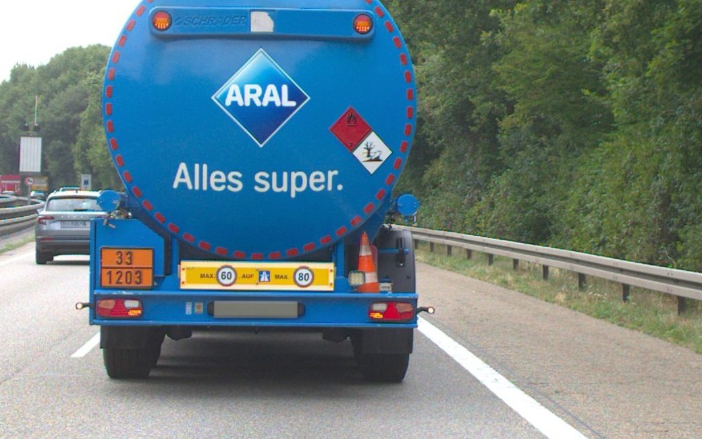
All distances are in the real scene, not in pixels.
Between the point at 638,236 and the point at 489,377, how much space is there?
1000 inches

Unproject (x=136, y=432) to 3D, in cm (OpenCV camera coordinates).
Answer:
(-139, 138, 1503)

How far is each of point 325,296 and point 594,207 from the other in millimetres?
34882

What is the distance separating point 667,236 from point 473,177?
3302 cm

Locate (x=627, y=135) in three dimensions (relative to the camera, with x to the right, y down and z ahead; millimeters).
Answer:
(6421, -1946, 53843)

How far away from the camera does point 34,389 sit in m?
18.5

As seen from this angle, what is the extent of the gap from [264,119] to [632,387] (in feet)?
15.8

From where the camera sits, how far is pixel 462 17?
5899 centimetres

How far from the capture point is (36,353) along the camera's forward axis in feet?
76.3

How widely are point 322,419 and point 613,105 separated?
3434 centimetres

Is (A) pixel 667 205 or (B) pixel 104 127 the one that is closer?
(B) pixel 104 127

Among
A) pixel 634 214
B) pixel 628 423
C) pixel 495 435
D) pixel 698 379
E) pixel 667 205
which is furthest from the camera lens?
pixel 634 214

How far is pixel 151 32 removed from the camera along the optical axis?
16.8m

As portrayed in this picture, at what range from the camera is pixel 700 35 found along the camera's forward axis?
32.5 m

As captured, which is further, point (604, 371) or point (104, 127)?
point (604, 371)

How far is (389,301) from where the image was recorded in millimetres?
16616

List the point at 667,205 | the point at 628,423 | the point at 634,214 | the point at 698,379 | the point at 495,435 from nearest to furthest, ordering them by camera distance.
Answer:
the point at 495,435, the point at 628,423, the point at 698,379, the point at 667,205, the point at 634,214

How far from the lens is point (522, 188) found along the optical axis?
226 feet

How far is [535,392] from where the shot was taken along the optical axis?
62.7ft

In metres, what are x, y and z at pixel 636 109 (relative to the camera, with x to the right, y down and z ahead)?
(5.43, -2.08, 44.03)

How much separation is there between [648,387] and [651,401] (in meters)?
1.49

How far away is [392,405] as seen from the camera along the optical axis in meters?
17.6

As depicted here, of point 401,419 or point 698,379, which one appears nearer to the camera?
point 401,419
